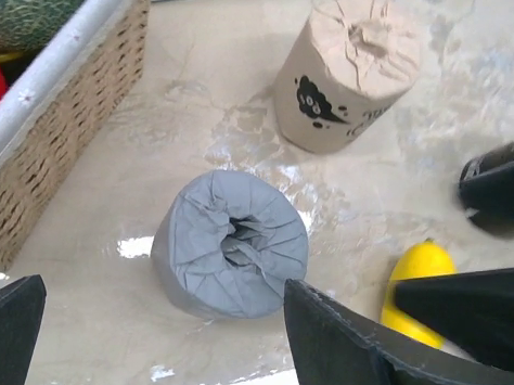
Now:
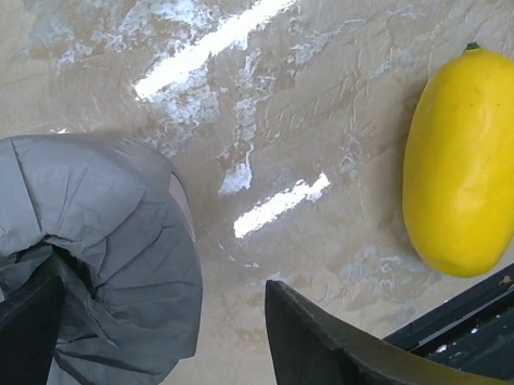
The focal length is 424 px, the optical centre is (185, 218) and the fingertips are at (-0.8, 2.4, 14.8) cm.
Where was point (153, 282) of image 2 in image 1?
[289, 255]
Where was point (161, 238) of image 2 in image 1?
[298, 238]
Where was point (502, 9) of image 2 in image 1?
[442, 237]
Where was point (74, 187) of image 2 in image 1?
[269, 202]
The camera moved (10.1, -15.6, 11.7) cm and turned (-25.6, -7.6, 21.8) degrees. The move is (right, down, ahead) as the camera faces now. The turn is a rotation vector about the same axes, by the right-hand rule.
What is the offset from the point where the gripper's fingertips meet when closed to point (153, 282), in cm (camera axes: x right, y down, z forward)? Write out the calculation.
In image 1: (289, 255)
Lens distortion: small
Without the rotation = (289, 255) rotated by (25.6, 7.6, -21.8) degrees = (331, -1)
Parallax in y = -1 − 282 = -283 px
Pixels from centre = -1 − 218 = -219 px
Depth = (focal length × move down − pixels from centre × move ahead) ÷ parallax = (424 × (-15.6) − (-219) × 11.7) ÷ (-283) = (-6614.4 − (-2562.3)) ÷ (-283) = -4052.1 ÷ (-283) = 14.3 cm
Right of the camera = (x − centre x) × depth ÷ focal length = (153 − 185) × 14.3 ÷ 424 = -1.1 cm
Down from the camera = (y − centre y) × depth ÷ focal length = (282 − 218) × 14.3 ÷ 424 = 2.2 cm
From the fingertips = (right, down, depth) − fingertips = (-1.1, 2.2, 14.3) − (-0.8, 2.4, 14.8) = (-0.3, -0.2, -0.5) cm
Between the fingers? yes
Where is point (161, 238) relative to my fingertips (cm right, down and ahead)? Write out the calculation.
In image 1: (298, 238)
Lens distortion: small
Without the rotation = (298, 238) rotated by (25.6, 7.6, -21.8) degrees = (336, -26)
Parallax in y = -26 − 238 = -264 px
Pixels from centre = -26 − 218 = -244 px
Depth = (focal length × move down − pixels from centre × move ahead) ÷ parallax = (424 × (-15.6) − (-244) × 11.7) ÷ (-264) = (-6614.4 − (-2854.8)) ÷ (-264) = -3759.6 ÷ (-264) = 14.2 cm
Right of the camera = (x − centre x) × depth ÷ focal length = (161 − 185) × 14.2 ÷ 424 = -0.8 cm
Down from the camera = (y − centre y) × depth ÷ focal length = (238 − 218) × 14.2 ÷ 424 = 0.7 cm
From the fingertips = (right, down, depth) − fingertips = (-0.8, 0.7, 14.2) − (-0.8, 2.4, 14.8) = (0.0, -1.7, -0.6) cm
Between the fingers? maybe
